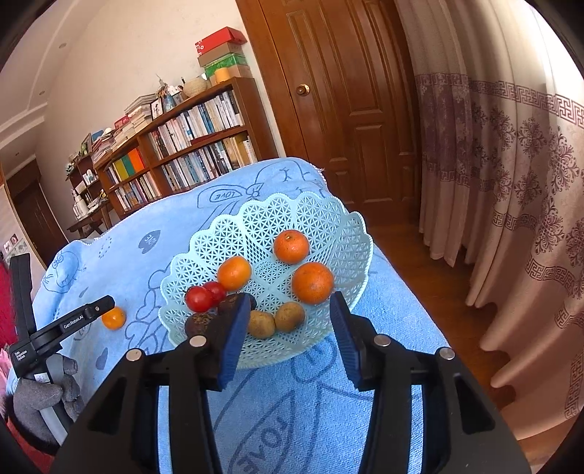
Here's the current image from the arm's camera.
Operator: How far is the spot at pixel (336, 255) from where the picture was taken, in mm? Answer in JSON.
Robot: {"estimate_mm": 225}
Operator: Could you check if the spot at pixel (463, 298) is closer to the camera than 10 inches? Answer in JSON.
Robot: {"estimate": false}
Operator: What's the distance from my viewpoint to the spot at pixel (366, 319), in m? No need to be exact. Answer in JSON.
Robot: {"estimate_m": 0.09}
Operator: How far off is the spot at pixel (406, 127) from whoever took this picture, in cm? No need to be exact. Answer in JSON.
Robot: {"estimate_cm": 100}
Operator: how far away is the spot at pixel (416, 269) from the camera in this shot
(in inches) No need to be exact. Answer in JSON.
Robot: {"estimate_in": 40}
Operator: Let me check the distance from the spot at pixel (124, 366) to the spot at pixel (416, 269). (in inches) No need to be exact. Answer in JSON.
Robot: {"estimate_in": 47}
